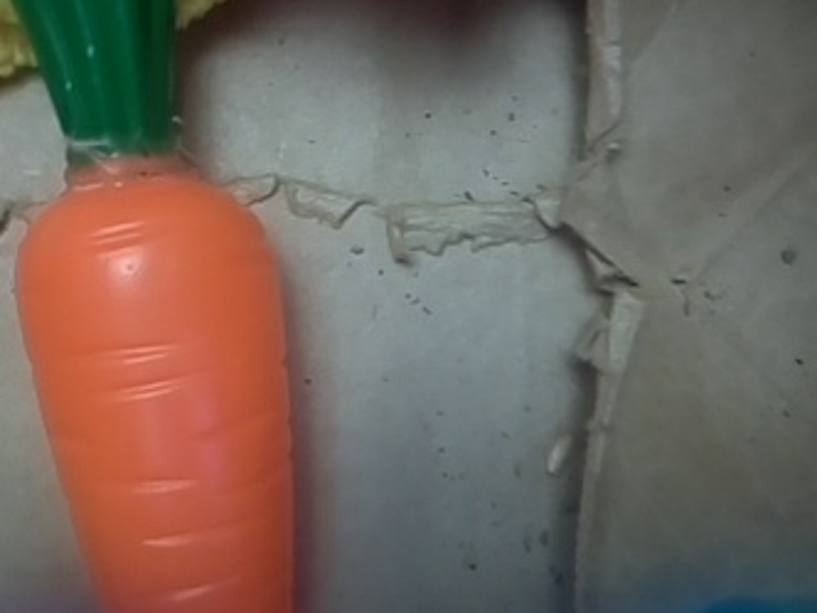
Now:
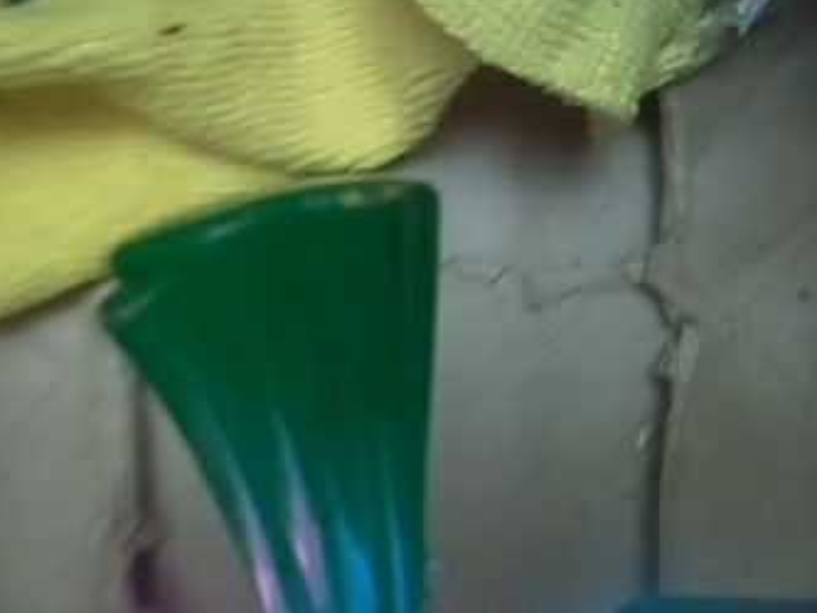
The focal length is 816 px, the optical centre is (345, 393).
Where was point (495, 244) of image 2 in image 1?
[348, 166]
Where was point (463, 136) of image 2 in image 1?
[303, 8]
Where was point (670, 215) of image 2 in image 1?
[599, 121]
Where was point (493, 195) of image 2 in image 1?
[343, 91]
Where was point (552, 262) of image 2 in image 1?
[429, 192]
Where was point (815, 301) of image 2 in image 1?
[805, 263]
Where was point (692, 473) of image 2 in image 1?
[629, 508]
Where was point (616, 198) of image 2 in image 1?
[524, 105]
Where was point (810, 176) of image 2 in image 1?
[799, 82]
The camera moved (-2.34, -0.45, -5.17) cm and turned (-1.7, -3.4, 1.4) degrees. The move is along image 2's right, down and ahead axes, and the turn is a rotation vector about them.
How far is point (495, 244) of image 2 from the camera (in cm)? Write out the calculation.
In image 1: (348, 166)
Lens distortion: small
Without the rotation = (348, 166) rotated by (1.7, 3.4, -1.4) degrees = (391, 139)
Parallax in y = 139 − 244 = -105 px
Pixels from centre = 139 − 393 = -254 px
Depth = (focal length × move down − pixels from centre × move ahead) ÷ parallax = (816 × (-0.45) − (-254) × (-5.17)) ÷ (-105) = (-367.2 − 1313.18) ÷ (-105) = -1680.38 ÷ (-105) = 16.0 cm
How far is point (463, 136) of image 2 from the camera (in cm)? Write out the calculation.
In image 1: (303, 8)
Lens distortion: small
Without the rotation = (303, 8) rotated by (1.7, 3.4, -1.4) degrees = (341, -21)
Parallax in y = -21 − 136 = -157 px
Pixels from centre = -21 − 393 = -414 px
Depth = (focal length × move down − pixels from centre × move ahead) ÷ parallax = (816 × (-0.45) − (-414) × (-5.17)) ÷ (-157) = (-367.2 − 2140.38) ÷ (-157) = -2507.58 ÷ (-157) = 16.0 cm
